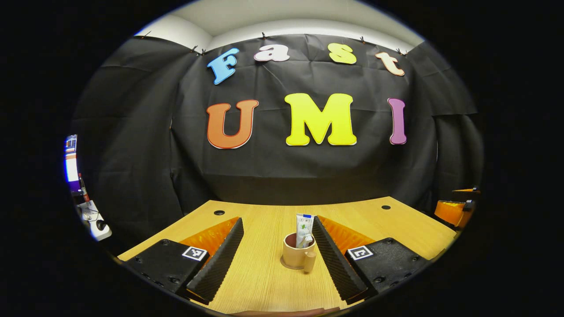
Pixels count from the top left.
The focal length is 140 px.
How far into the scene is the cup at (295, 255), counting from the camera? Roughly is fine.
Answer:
9 in
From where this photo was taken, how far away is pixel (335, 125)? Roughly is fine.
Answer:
24 in
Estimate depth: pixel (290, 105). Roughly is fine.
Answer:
24 in
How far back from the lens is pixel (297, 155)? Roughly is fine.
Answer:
25 in
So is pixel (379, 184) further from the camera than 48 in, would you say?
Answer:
no
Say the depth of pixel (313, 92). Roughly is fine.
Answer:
24 in
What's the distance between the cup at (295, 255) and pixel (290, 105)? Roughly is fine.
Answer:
26 in
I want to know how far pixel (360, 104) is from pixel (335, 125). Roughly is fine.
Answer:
8 in
